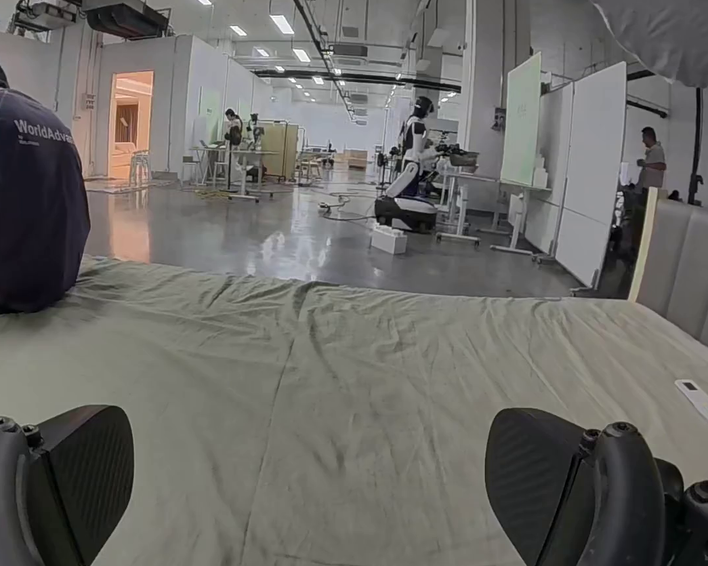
Depth reading at point (551, 295)? Answer in meters.
Around 2.59 meters.
Let me know the depth of point (352, 109). Answer in meters.
Around 6.65 meters.
Not the pixel distance, the real one: how far is point (352, 109) from point (22, 51)? Answer in meters.
Around 6.69 meters.
Measure the straight-line distance from point (101, 174) to point (474, 459). Answer in meters.
Around 7.98 meters.
Depth estimate for point (101, 174), please. Answer in meters.
Around 6.07 meters.
